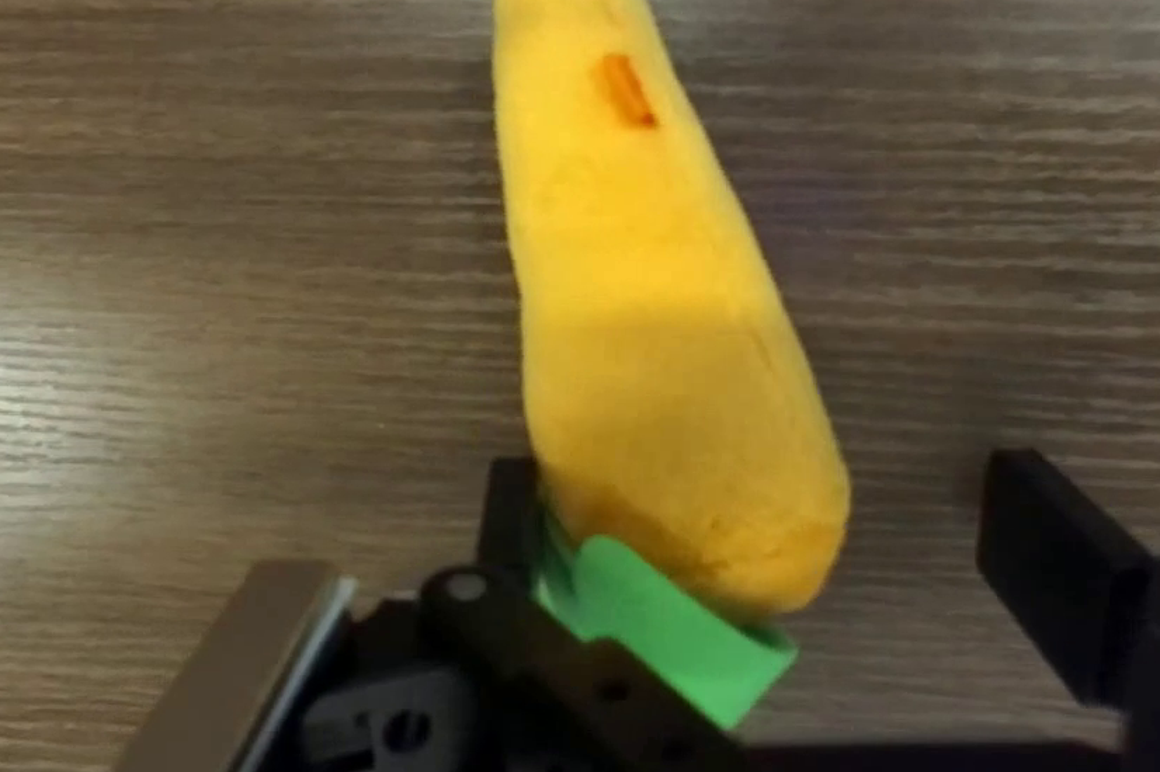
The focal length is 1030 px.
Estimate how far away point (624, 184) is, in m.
0.143
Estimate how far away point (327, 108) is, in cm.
17.7
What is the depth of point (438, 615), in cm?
11.4
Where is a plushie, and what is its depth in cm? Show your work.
Position in the image: (664, 273)
Endpoints: (519, 294), (745, 212)
Size in the image = sqrt((745 - 519)**2 + (294 - 212)**2) = 240 px
Real size ~ 3.5 cm
Depth = focal length * real size / size in the image = 1030 * 3.5 / 240 = 15.0 cm
